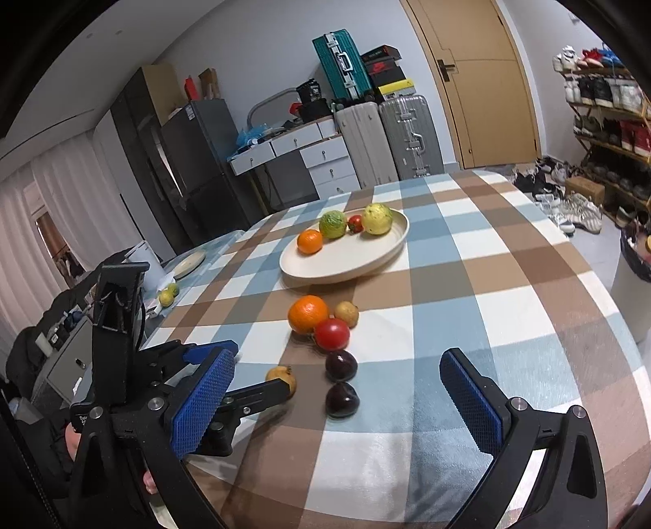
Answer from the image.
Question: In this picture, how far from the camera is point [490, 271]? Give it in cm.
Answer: Close to 23.8 cm.

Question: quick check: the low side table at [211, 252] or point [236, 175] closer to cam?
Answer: The closer one is the low side table at [211, 252].

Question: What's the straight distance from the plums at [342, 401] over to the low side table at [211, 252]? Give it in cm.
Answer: Somewhere around 103.4 cm.

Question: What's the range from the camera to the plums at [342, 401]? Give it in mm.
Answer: Close to 164 mm.

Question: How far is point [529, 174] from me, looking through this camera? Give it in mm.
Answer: About 1203 mm.

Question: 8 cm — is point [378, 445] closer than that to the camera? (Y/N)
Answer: N

